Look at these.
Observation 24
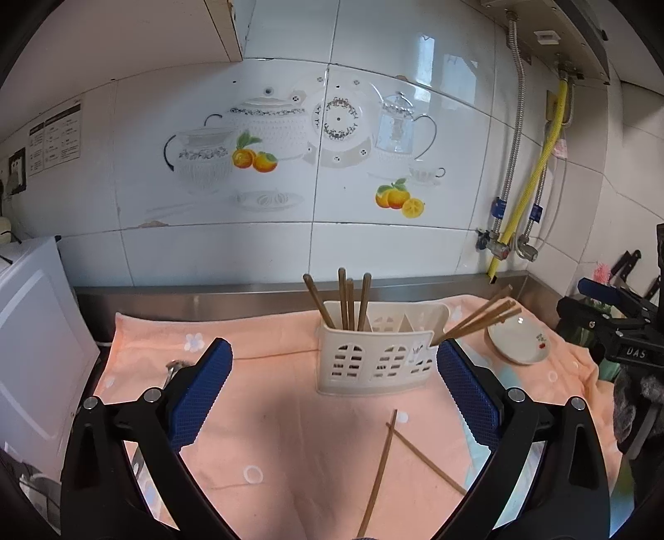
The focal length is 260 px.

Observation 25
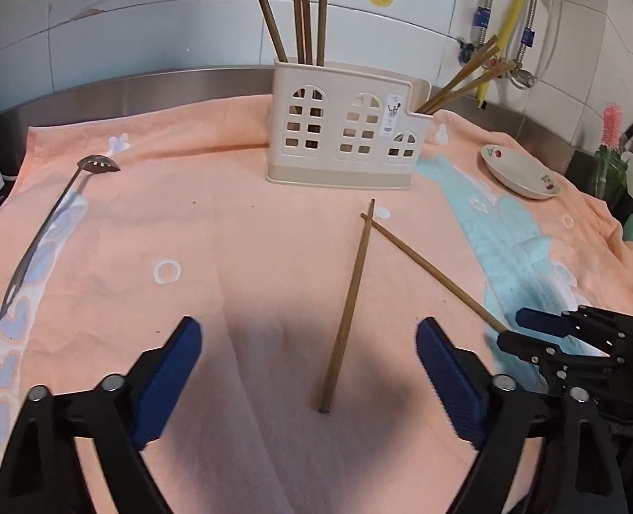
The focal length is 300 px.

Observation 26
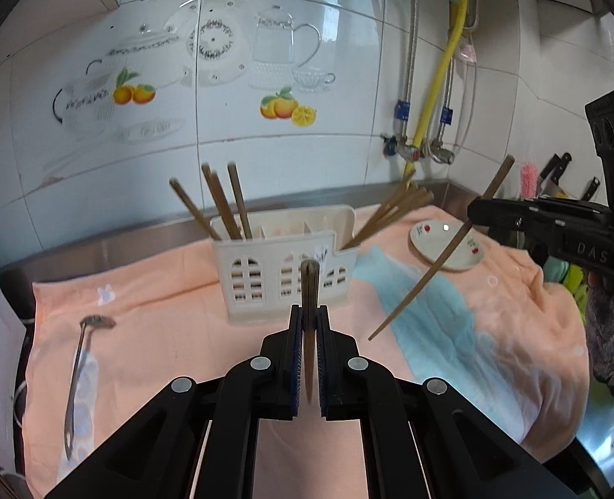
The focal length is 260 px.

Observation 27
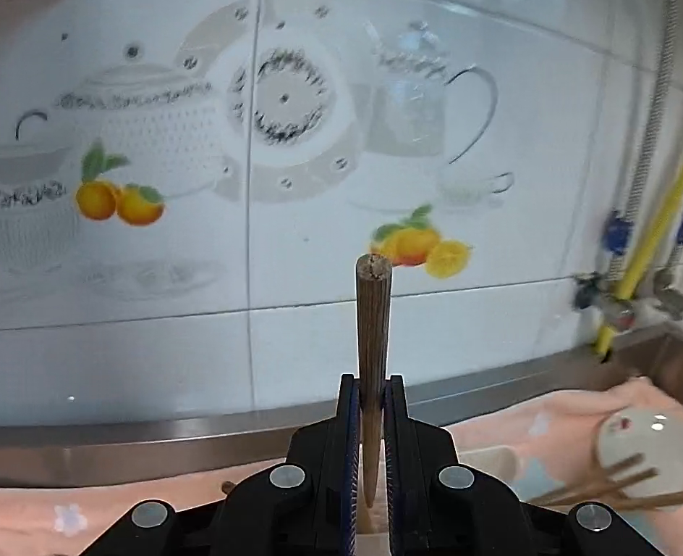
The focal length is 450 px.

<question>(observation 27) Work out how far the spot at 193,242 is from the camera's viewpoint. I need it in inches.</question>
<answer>12.3</answer>
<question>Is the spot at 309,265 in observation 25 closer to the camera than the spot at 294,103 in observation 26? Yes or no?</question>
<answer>yes</answer>
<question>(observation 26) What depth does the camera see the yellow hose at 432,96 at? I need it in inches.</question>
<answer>16.6</answer>
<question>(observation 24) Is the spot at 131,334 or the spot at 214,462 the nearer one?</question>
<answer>spot at 214,462</answer>
